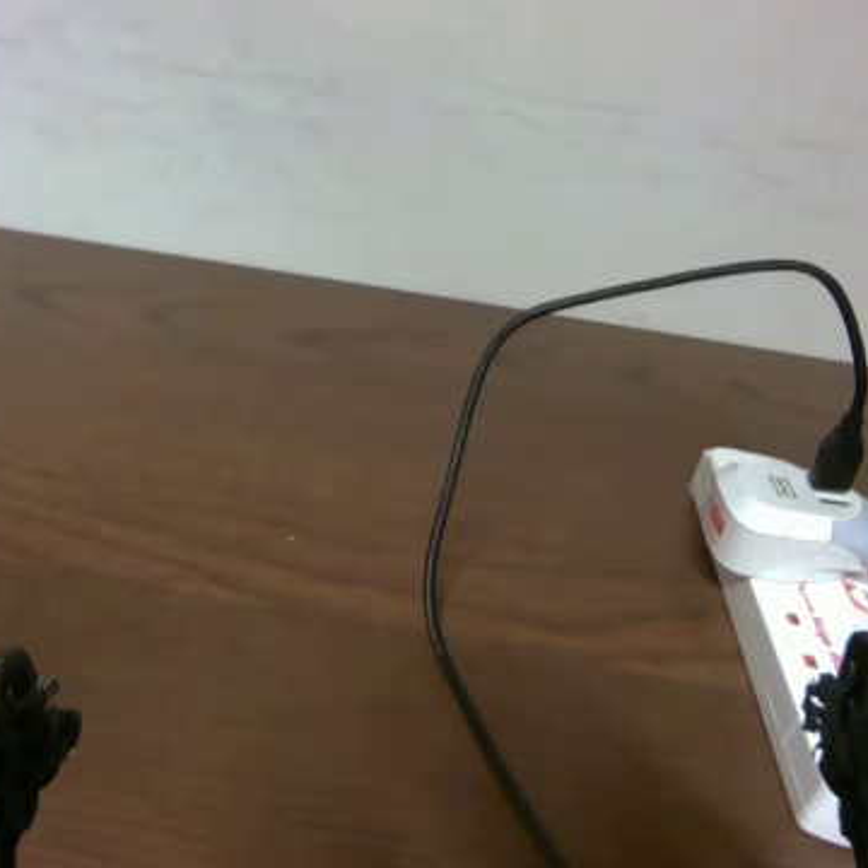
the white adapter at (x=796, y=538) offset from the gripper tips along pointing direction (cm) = 21.0
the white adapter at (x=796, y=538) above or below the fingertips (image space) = above
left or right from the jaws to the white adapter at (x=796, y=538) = right
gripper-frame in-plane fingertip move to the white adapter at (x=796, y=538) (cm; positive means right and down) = (15.7, 10.7)
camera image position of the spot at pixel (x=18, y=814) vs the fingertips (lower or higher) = lower
